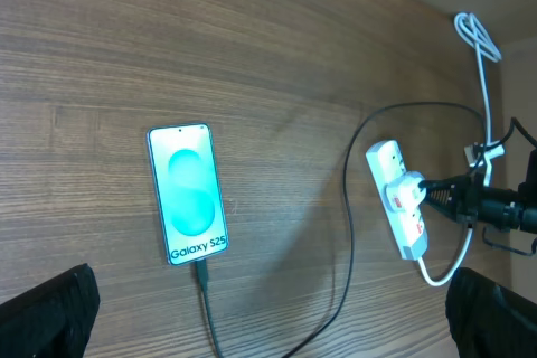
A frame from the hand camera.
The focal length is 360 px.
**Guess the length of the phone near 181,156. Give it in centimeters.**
~14.4 cm

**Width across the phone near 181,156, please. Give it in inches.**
~2.7 in

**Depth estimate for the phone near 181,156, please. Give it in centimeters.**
~38.4 cm

